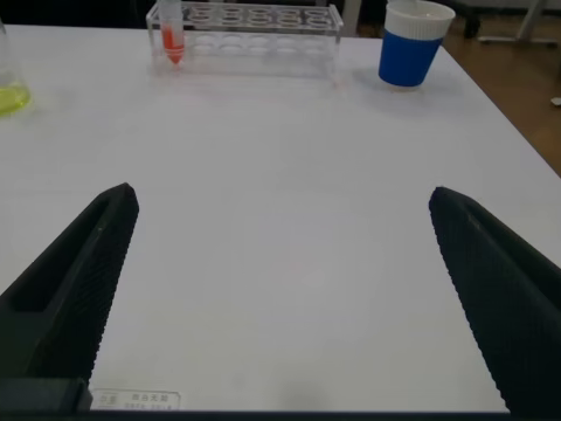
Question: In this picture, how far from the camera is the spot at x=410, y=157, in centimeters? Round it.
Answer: roughly 40 centimeters

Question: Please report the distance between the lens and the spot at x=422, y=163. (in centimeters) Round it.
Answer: roughly 39 centimeters

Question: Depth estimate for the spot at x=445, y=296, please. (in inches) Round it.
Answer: roughly 11 inches

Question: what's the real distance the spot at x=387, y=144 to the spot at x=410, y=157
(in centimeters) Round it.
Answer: roughly 3 centimeters

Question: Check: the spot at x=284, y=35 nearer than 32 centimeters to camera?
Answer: no

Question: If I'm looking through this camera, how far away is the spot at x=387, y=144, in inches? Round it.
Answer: roughly 16 inches

